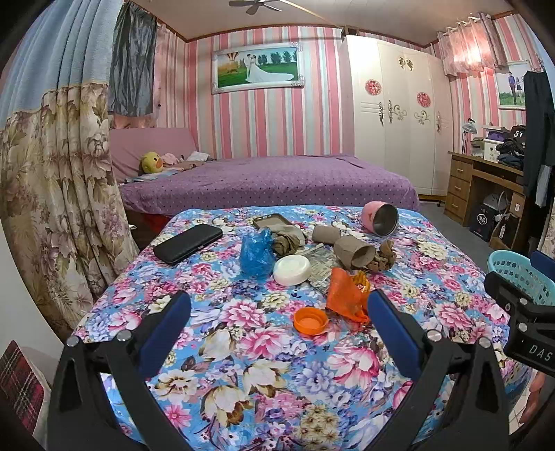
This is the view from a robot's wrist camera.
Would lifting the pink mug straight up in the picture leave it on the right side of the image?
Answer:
yes
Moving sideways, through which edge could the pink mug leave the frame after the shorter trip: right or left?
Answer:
right
